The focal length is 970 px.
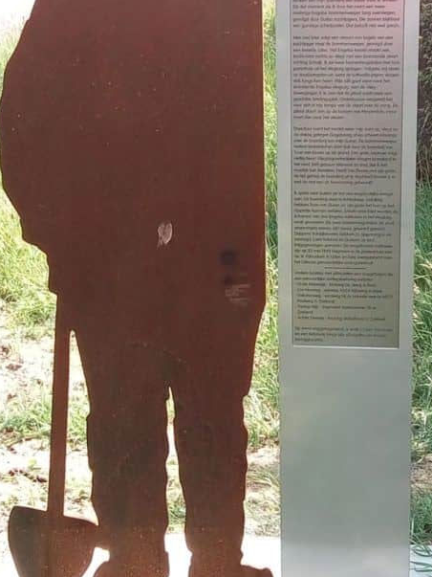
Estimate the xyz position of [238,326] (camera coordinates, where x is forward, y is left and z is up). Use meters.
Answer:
(2.32, -0.05, -0.09)

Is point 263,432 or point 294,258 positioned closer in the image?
point 294,258

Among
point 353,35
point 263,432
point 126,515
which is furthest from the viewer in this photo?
point 263,432

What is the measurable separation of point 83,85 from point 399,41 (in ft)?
2.41

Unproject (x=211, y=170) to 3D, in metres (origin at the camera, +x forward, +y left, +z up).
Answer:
(2.23, 0.01, 0.27)

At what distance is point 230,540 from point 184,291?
0.65 meters

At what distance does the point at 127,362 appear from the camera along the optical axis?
7.86ft

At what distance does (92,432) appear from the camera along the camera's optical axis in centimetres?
248

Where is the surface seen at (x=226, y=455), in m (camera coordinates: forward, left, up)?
(2.41, -0.03, -0.41)

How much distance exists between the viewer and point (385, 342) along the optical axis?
224cm

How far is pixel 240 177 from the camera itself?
7.30 ft

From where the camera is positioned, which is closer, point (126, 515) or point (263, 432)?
point (126, 515)

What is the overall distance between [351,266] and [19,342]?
233 cm

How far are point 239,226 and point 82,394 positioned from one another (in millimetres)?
1796

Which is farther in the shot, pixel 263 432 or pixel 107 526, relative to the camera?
pixel 263 432

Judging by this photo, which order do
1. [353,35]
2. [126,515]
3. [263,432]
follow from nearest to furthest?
[353,35] → [126,515] → [263,432]

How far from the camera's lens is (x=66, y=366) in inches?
95.6

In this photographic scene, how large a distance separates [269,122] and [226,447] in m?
3.61

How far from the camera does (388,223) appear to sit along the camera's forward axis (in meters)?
2.17

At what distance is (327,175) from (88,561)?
1191 millimetres

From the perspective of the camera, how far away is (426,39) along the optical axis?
574 centimetres

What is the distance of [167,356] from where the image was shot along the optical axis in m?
2.37

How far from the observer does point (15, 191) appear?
235 centimetres
